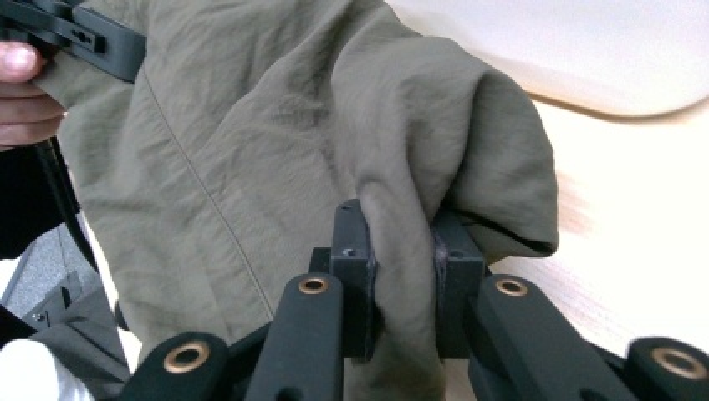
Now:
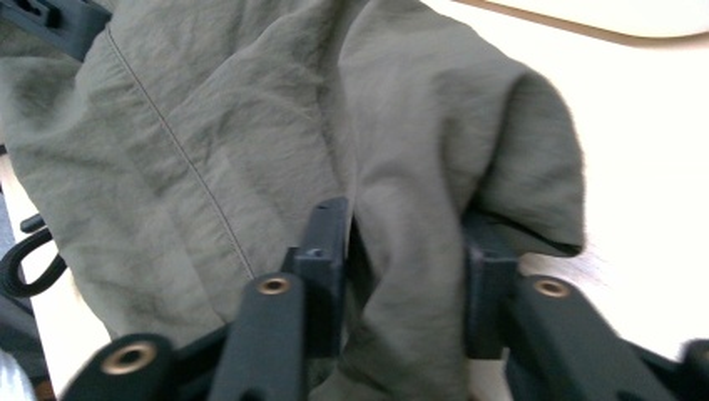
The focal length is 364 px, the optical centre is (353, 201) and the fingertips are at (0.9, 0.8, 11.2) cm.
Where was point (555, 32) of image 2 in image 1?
[558, 112]
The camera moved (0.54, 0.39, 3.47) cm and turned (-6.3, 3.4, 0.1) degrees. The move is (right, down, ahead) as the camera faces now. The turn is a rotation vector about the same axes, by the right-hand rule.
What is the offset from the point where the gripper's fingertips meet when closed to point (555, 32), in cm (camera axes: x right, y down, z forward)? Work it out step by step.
Same point in image 1: (558, 112)
Lens distortion: small
Without the rotation = (558, 112) rotated by (6.3, -3.4, -0.1) degrees = (536, 71)
Disparity in y = 71 - 32 = 39 px
Pixels from centre = 71 - 201 = -130 px
Depth = (focal length * move down - pixels from centre * move ahead) / disparity = (364 * 0.39 - (-130) * 3.47) / 39 = (141.96 - (-451.1)) / 39 = 593.06 / 39 = 15.2 cm
Right of the camera: about 8.6 cm
Down from the camera: about -7.1 cm
Offset = (right, down, depth) - fingertips = (8.6, -7.1, 15.2) - (0.9, 0.8, 11.2) = (7.7, -7.9, 4.0) cm
Would the fingertips close on that exact spot? no
